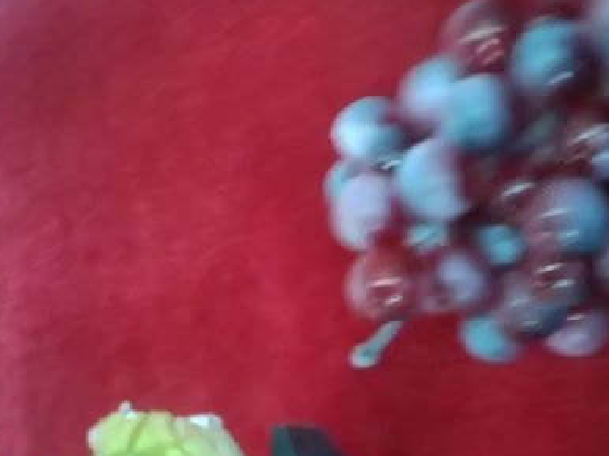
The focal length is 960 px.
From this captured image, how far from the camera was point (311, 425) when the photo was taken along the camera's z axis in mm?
309

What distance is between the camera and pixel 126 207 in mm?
367

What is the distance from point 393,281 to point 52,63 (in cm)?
22.7

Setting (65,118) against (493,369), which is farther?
(65,118)

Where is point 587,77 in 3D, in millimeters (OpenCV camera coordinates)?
(60, -32, 206)

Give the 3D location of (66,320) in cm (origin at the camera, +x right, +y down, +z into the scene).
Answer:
(-9.9, 3.9, 40.3)

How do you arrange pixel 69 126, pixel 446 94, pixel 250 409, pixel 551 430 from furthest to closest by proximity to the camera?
pixel 69 126
pixel 250 409
pixel 551 430
pixel 446 94

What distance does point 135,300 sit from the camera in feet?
1.207

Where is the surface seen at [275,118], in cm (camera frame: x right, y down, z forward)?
(-0.9, -3.5, 30.8)

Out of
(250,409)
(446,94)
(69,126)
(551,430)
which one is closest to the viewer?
(446,94)

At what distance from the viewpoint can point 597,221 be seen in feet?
0.691

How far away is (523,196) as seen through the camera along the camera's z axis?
0.704 ft

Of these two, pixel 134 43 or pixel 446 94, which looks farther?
pixel 134 43

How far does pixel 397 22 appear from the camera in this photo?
272 millimetres

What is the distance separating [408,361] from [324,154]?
68mm

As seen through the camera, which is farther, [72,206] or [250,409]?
[72,206]

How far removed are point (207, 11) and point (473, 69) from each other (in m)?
0.133

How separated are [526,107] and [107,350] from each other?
0.228 meters

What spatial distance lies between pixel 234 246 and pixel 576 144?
0.147 m

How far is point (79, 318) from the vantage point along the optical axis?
39.6 centimetres

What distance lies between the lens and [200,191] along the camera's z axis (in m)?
0.336

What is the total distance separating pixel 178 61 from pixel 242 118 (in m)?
0.037

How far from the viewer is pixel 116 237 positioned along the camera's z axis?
373 mm
